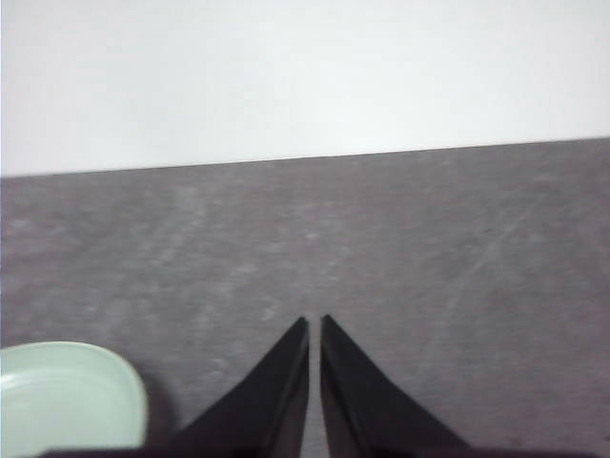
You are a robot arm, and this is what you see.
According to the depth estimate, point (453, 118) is 26.5 inches from the camera.
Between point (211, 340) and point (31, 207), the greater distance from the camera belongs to point (31, 207).
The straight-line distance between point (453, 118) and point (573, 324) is 16.7 inches.
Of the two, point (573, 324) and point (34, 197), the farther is point (34, 197).
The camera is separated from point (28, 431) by 11.0 inches.
